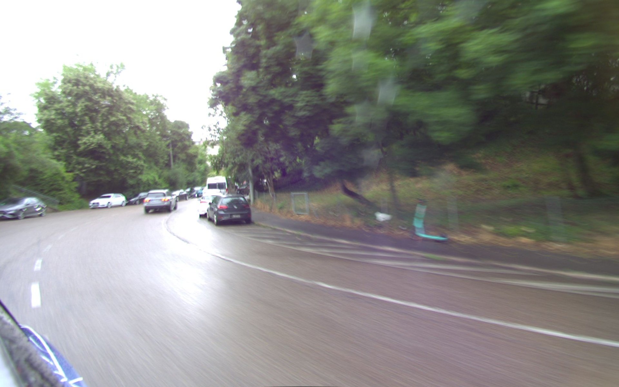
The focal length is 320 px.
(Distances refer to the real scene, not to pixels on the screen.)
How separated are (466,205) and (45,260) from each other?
14.5 metres

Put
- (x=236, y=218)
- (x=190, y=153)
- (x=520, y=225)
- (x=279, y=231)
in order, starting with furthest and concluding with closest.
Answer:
(x=190, y=153)
(x=236, y=218)
(x=279, y=231)
(x=520, y=225)

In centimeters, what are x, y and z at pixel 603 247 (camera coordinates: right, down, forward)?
(642, 114, 690)

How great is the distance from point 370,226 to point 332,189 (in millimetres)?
12687

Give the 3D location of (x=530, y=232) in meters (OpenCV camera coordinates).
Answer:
(5.60, 0.95, 7.97)

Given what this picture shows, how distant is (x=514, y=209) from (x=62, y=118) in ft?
142

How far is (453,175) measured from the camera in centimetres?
1903

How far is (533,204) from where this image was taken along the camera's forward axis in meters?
11.2

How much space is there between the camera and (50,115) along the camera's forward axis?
3479cm

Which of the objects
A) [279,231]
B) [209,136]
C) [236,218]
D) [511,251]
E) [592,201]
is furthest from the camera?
[209,136]

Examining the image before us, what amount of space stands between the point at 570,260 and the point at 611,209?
4.21 metres

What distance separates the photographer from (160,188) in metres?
51.7

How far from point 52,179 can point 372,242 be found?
3566 cm

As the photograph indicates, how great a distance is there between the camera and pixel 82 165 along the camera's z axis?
36211mm

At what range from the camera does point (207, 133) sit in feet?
66.7

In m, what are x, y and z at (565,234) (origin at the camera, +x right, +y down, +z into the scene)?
(6.06, 0.95, 7.48)

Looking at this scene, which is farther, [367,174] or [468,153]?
[367,174]

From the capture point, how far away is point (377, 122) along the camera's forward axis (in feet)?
25.2

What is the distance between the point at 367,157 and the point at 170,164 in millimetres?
56707

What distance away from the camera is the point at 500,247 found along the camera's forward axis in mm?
8199

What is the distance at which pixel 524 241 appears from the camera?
7989mm

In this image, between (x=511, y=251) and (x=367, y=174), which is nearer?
(x=511, y=251)
